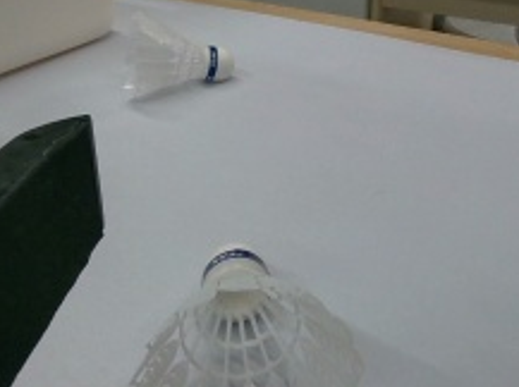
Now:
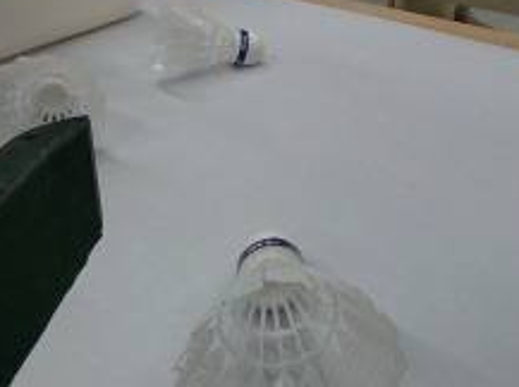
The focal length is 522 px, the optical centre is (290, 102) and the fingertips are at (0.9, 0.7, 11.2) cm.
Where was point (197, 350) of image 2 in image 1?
[157, 364]
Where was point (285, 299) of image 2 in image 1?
[251, 310]
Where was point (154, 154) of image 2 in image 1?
[123, 173]
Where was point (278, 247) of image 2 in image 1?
[242, 258]
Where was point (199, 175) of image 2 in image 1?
[168, 192]
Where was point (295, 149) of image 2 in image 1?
[265, 162]
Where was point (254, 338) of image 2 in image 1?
[220, 349]
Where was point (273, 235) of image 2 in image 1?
[238, 247]
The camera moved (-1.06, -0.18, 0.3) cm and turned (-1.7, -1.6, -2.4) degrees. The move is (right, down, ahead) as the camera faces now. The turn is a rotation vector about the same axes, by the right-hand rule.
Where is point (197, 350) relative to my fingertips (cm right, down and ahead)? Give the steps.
Match in image 1: (157, 364)
Lens distortion: small
Corrected for the turn = (157, 364) rotated by (1.7, 1.6, 2.4) degrees = (164, 338)
Parallax in x = 164 − 197 = -33 px
Pixels from centre = 164 − 290 = -126 px
Depth = (focal length × move right − pixels from centre × move ahead) ÷ parallax = (522 × (-1.06) − (-126) × 0.3) ÷ (-33) = (-553.32 − (-37.8)) ÷ (-33) = -515.52 ÷ (-33) = 15.6 cm
Right of the camera = (x − centre x) × depth ÷ focal length = (197 − 290) × 15.6 ÷ 522 = -2.8 cm
Down from the camera = (y − centre y) × depth ÷ focal length = (350 − 102) × 15.6 ÷ 522 = 7.4 cm
Offset = (right, down, depth) − fingertips = (-2.8, 7.4, 15.6) − (0.9, 0.7, 11.2) = (-3.7, 6.7, 4.4) cm
Would the fingertips close on that exact spot? no
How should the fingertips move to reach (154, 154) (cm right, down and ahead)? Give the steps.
Match in image 1: (123, 173)
Lens distortion: small
Corrected for the turn = (123, 173) rotated by (1.7, 1.6, 2.4) degrees = (137, 150)
Parallax in x = 137 − 154 = -17 px
Pixels from centre = 137 − 290 = -153 px
Depth = (focal length × move right − pixels from centre × move ahead) ÷ parallax = (522 × (-1.06) − (-153) × 0.3) ÷ (-17) = (-553.32 − (-45.9)) ÷ (-17) = -507.42 ÷ (-17) = 29.8 cm
Right of the camera = (x − centre x) × depth ÷ focal length = (154 − 290) × 29.8 ÷ 522 = -7.8 cm
Down from the camera = (y − centre y) × depth ÷ focal length = (154 − 102) × 29.8 ÷ 522 = 3.0 cm
Offset = (right, down, depth) − fingertips = (-7.8, 3.0, 29.8) − (0.9, 0.7, 11.2) = (-8.7, 2.3, 18.6) cm
Would the fingertips close on that exact spot? no
